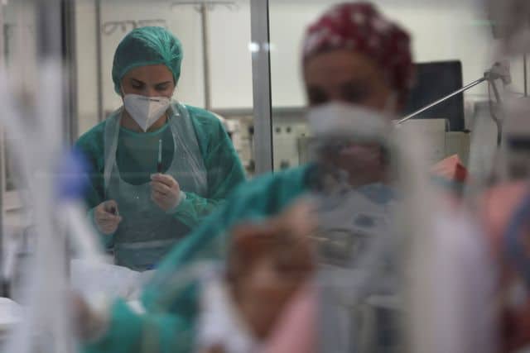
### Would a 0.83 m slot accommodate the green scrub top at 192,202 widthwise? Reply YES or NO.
YES

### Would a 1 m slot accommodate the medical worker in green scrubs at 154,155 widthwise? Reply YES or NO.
YES

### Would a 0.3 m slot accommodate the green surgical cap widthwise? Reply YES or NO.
YES

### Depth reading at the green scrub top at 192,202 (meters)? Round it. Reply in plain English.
I'd say 2.6 m.

